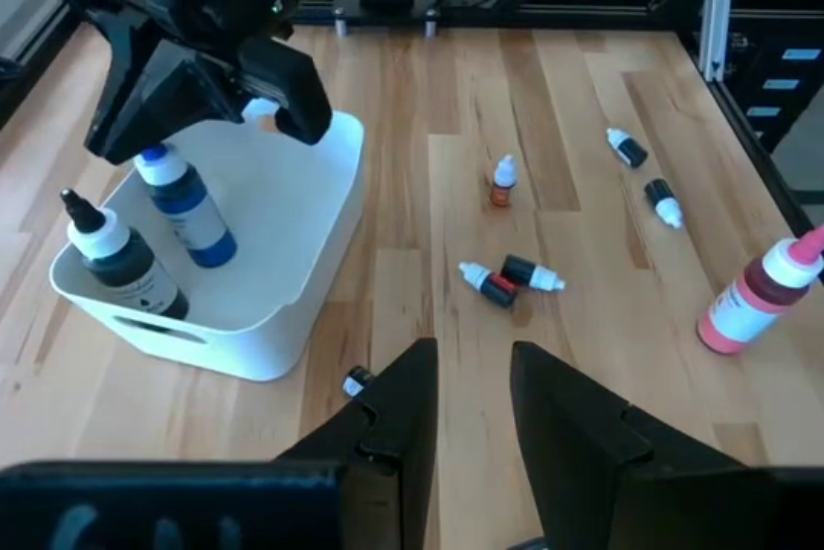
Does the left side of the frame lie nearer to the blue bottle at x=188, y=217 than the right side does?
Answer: Yes.
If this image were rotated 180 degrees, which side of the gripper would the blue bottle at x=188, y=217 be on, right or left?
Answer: Right.
